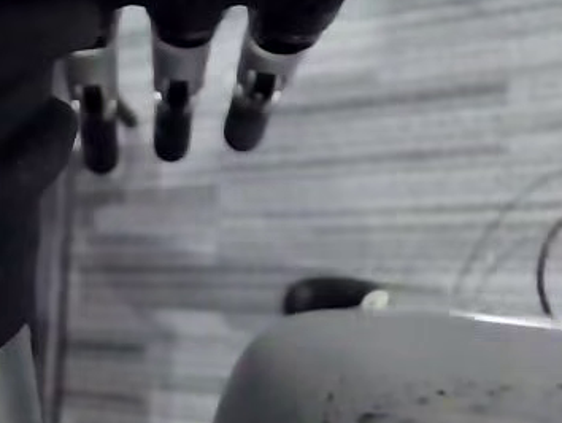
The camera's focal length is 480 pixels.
Say the depth of pixel 488,118. I need it in cm. No need to be exact. Digits only.

61

how far between pixel 202,58 and pixel 319,186
I need it in cm. No need to be exact. Digits only.

53

From this vantage point, how far off is pixel 319,186 (cm)? No need to be exact. Digits only.

64

Which of pixel 202,58 and pixel 216,355 is at the front, depth-wise?

pixel 202,58

Give the depth of pixel 262,274 relative to the camera. I need it in cm. No need to be exact. Digits only.

64

Camera distance of pixel 432,150 (cm)? No need to be exact. Digits only.

62

Find the distance between pixel 265,250 and pixel 432,150. I need it in cm. No need to be exact. Digits only.

23

From where this photo was taken, how far away is pixel 265,250 (cm)? No need to be exact. Digits only.

64

